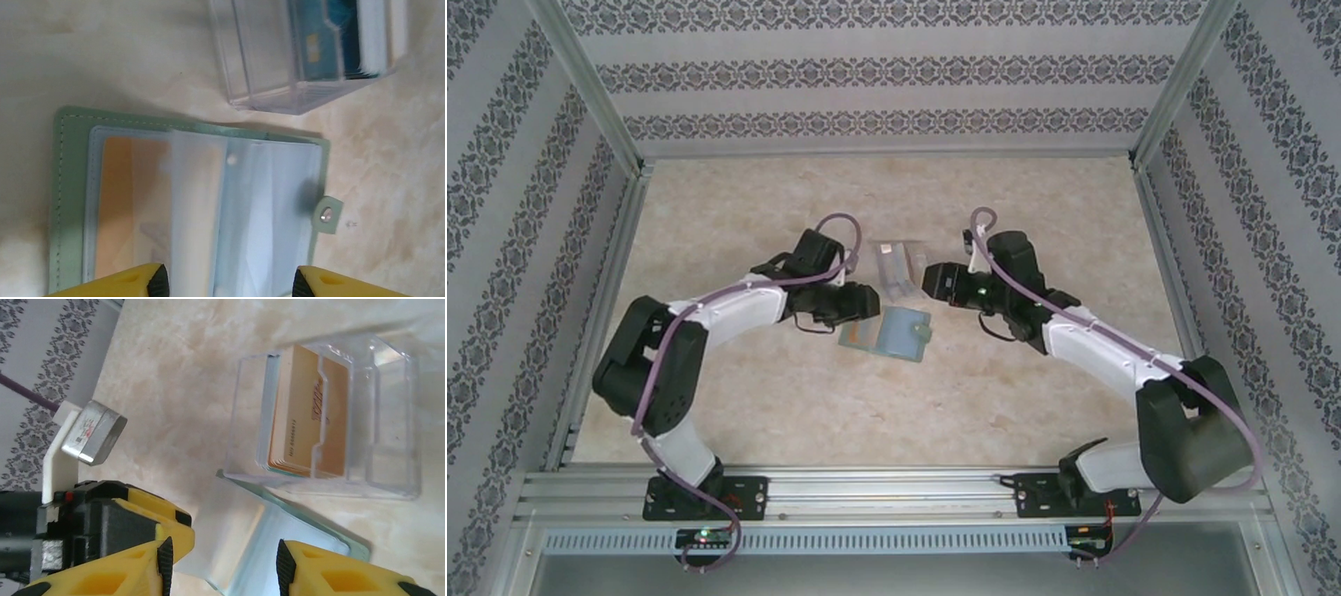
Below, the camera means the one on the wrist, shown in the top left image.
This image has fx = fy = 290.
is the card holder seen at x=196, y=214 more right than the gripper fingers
no

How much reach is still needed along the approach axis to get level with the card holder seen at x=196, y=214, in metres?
0.053 metres

